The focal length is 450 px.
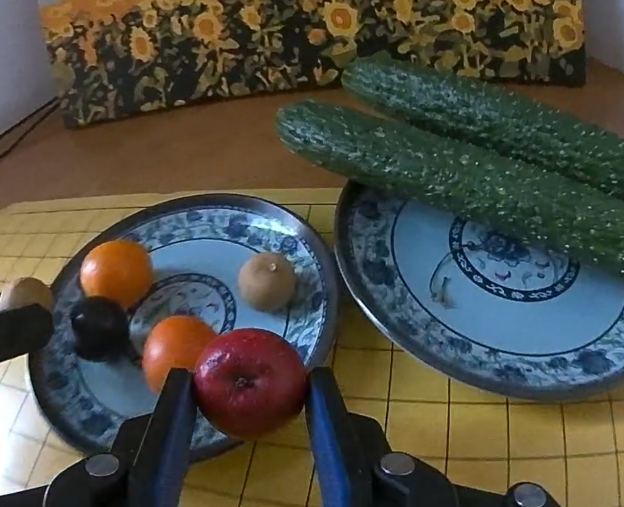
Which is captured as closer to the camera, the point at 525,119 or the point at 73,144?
the point at 525,119

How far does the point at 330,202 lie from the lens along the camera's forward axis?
9.59 inches

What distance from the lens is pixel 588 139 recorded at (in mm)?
174

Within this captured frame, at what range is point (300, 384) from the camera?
109 millimetres

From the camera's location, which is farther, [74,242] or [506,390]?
[74,242]

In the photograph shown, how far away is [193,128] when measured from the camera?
0.338 m

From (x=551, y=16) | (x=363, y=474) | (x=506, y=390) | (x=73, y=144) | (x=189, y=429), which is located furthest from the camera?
(x=73, y=144)

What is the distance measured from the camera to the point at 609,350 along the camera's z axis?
0.149m

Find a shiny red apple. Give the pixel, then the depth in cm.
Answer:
(250,392), 10.2 cm

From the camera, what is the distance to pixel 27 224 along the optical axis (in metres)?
0.274

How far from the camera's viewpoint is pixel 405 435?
0.150 meters

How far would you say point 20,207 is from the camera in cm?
29.2

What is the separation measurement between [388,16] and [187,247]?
24.4 centimetres

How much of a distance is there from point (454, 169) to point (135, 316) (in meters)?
0.159

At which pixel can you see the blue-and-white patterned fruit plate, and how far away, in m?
[310, 244], 0.203 m

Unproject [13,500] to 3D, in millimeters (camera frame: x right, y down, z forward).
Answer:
(-54, 47, 60)

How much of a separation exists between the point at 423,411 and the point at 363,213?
9.9 centimetres

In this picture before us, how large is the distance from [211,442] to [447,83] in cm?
19.8

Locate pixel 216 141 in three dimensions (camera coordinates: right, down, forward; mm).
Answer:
(-70, -84, 318)
